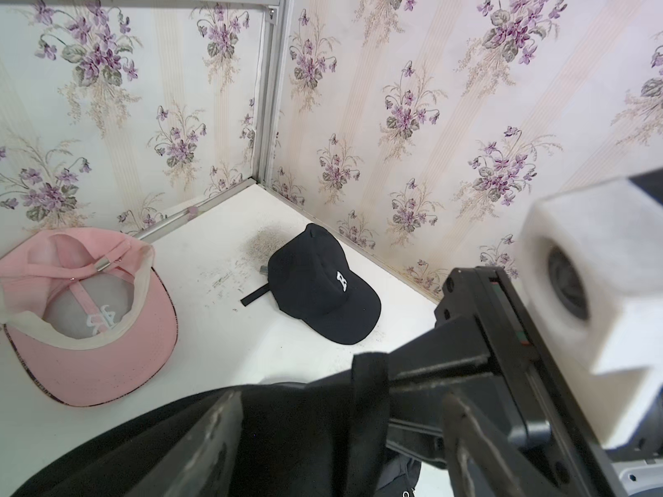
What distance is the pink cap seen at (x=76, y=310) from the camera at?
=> About 43.4 cm.
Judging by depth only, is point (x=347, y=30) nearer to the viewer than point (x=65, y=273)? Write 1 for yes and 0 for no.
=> 0
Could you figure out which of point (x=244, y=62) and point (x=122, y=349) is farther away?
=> Point (x=244, y=62) is further away.
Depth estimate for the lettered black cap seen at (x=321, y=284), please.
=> About 50.2 cm.
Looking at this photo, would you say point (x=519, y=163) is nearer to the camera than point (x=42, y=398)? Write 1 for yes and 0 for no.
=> 0
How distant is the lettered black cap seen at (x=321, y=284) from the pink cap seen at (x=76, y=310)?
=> Roughly 36.8 cm in a straight line.
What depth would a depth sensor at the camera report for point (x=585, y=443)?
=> Roughly 9.2 cm.
